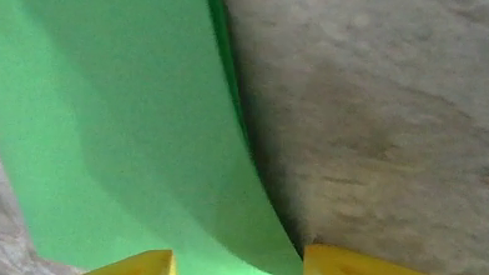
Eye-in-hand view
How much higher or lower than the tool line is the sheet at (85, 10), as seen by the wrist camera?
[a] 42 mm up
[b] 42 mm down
a

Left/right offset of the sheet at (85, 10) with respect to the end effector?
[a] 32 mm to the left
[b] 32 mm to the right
a

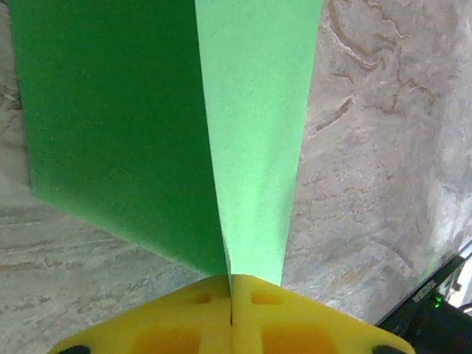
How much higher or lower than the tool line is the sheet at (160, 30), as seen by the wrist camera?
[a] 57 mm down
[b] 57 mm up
b

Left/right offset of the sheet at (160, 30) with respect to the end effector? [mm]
10 mm to the left.

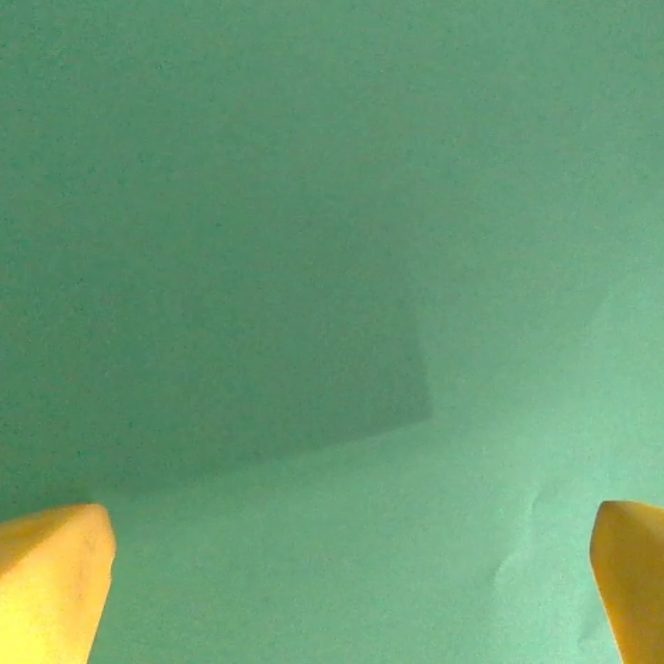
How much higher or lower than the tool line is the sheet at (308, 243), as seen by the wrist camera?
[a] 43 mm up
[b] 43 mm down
a

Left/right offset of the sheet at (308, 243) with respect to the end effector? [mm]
8 mm to the left.

